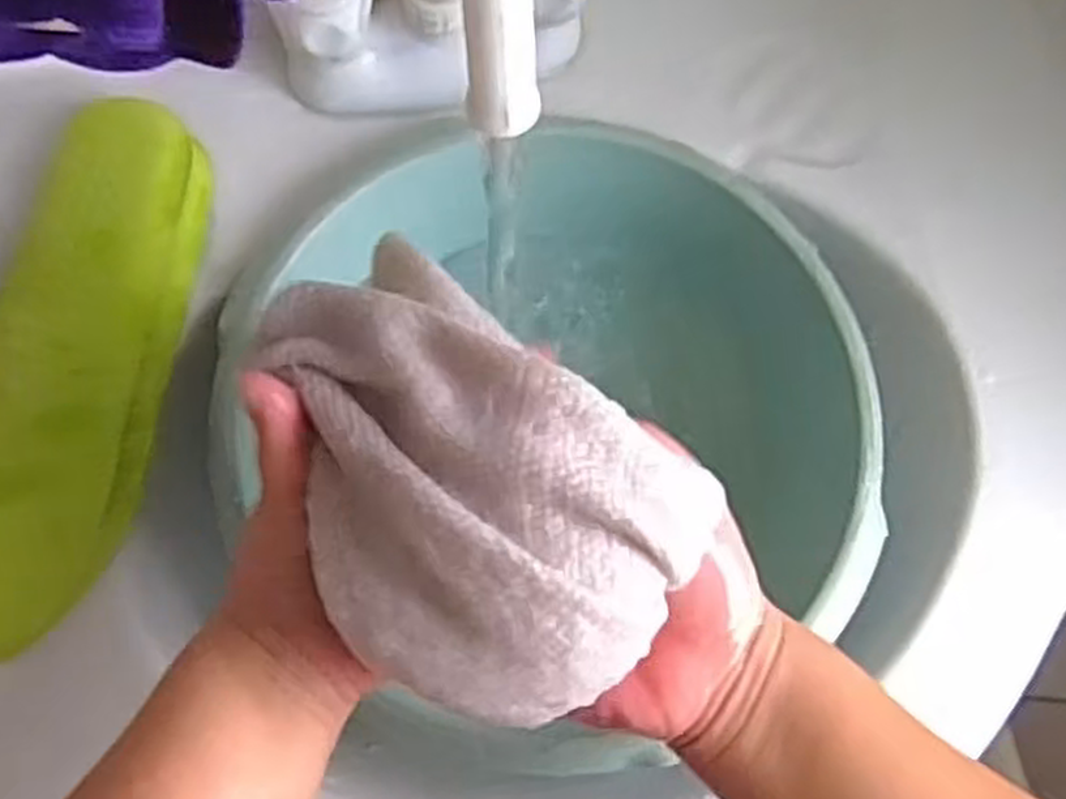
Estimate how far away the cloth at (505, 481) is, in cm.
31.0
